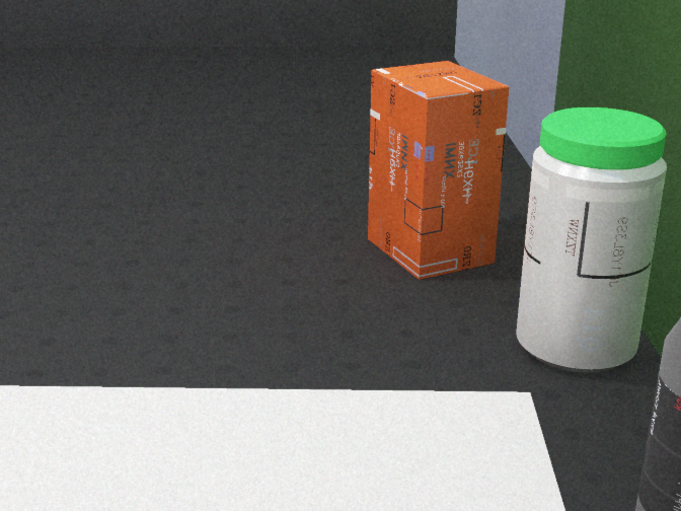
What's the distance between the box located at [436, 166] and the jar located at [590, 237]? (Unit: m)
0.141
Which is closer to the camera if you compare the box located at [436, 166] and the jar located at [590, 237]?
jar
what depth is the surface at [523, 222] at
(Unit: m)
0.742
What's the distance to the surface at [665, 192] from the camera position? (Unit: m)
0.955
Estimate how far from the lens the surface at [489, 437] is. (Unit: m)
0.489
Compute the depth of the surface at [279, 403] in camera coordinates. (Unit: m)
0.516
